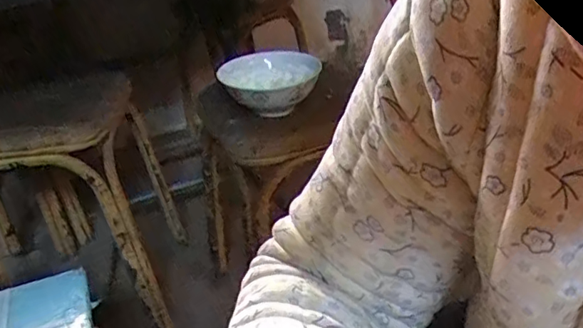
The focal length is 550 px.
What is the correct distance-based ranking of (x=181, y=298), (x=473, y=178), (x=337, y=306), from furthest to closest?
1. (x=181, y=298)
2. (x=337, y=306)
3. (x=473, y=178)

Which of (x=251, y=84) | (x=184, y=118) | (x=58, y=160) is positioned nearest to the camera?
(x=251, y=84)

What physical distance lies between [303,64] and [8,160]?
529 millimetres

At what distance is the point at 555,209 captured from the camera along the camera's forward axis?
217 millimetres

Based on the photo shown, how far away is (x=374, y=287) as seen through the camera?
0.334 meters

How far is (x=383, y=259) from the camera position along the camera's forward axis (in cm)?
32.1

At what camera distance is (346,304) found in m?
0.340

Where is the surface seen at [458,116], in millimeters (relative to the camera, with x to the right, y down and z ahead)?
(76, -22, 250)

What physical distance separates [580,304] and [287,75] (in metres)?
0.671

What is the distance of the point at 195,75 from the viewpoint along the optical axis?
1.563m

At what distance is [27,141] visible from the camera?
898 mm

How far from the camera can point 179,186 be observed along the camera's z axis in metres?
1.328

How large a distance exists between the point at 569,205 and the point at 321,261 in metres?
0.169

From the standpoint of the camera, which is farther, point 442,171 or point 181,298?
point 181,298

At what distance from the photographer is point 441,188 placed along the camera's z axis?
11.30 inches

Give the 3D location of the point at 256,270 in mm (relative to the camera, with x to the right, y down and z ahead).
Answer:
(-24, 74, 378)

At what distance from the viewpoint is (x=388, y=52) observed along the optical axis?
29.1 cm

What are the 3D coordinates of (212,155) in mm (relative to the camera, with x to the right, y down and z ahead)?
(-149, -15, 1030)

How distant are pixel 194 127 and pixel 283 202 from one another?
1021 mm

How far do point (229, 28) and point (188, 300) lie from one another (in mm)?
638

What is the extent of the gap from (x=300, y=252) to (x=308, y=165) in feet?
1.498

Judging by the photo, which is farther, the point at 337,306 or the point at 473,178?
the point at 337,306

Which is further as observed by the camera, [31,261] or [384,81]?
[31,261]
